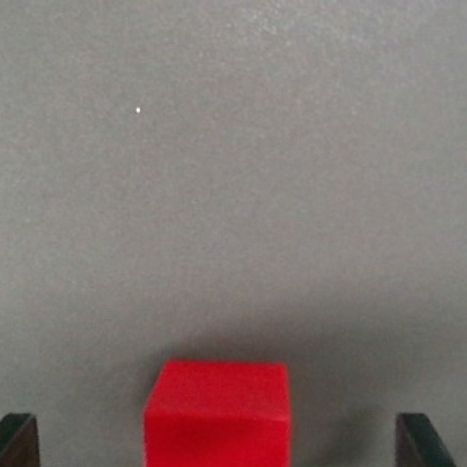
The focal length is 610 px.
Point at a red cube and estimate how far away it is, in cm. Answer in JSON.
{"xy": [214, 415], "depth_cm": 14.0}
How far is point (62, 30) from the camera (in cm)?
16.7
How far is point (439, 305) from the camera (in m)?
0.172
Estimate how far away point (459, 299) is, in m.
0.172
